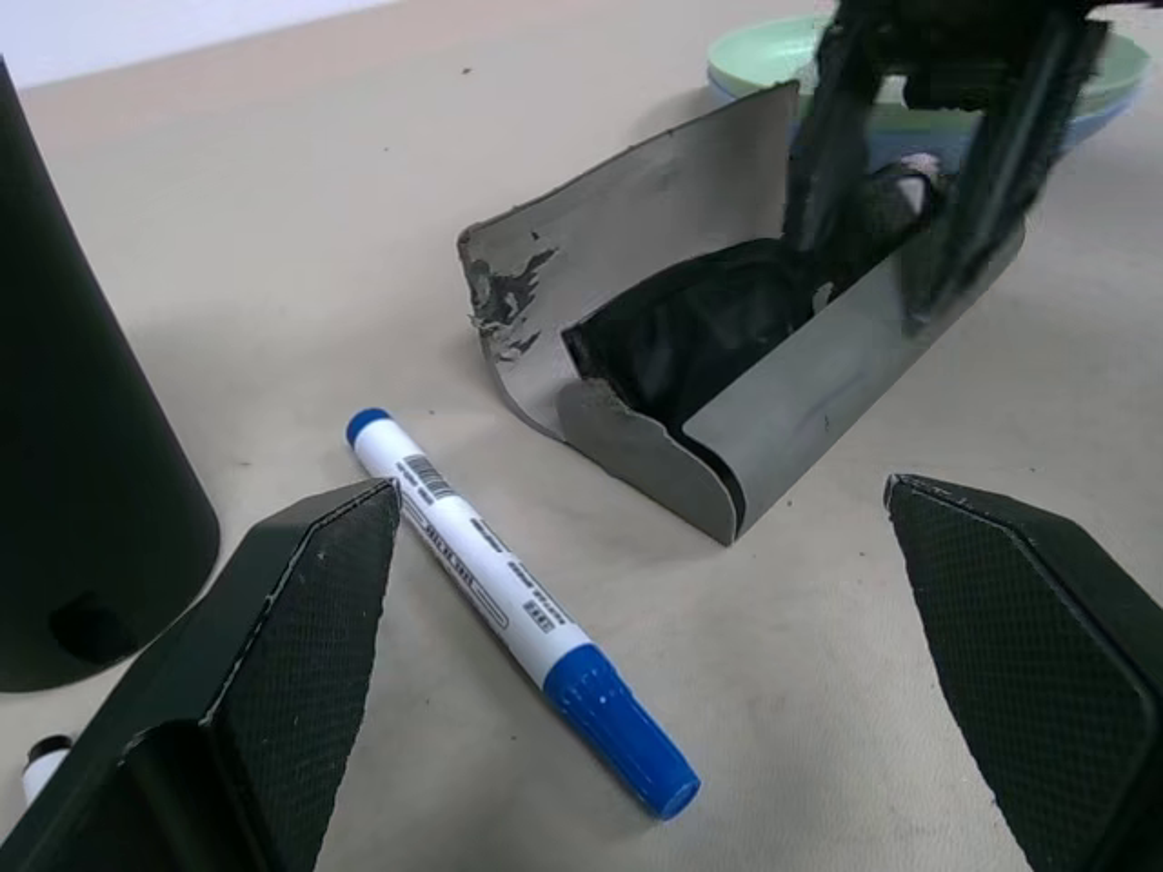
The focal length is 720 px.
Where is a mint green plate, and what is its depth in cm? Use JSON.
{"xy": [756, 55], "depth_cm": 40.8}
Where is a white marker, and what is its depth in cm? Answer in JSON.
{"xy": [584, 685], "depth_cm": 13.4}
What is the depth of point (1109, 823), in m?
0.060
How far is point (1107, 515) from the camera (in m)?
0.167
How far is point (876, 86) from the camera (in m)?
0.199
